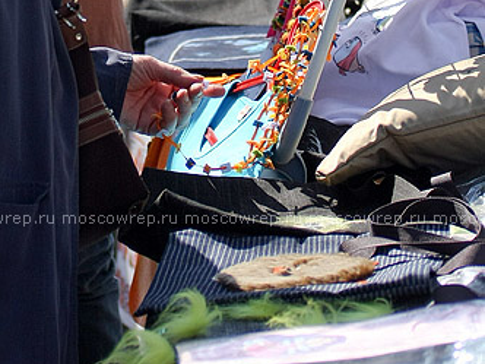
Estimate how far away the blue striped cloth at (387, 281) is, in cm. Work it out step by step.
Edge pixels: (154, 276), (442, 258)
Real size ≈ 29.4 cm
Size in pixels = sqrt((442 - 154)^2 + (276 - 258)^2) = 289 px
Focal length ≈ 3130 px
Distance = focal length * real size / size in pixels = 3130 * 29.4 / 289 = 318.4 cm
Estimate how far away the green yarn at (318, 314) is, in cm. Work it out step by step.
Edge pixels: (222, 312), (390, 312)
Real size ≈ 16.8 cm
Size in pixels = 390 - 222 = 168 px
Distance = focal length * real size / size in pixels = 3130 * 16.8 / 168 = 313.0 cm
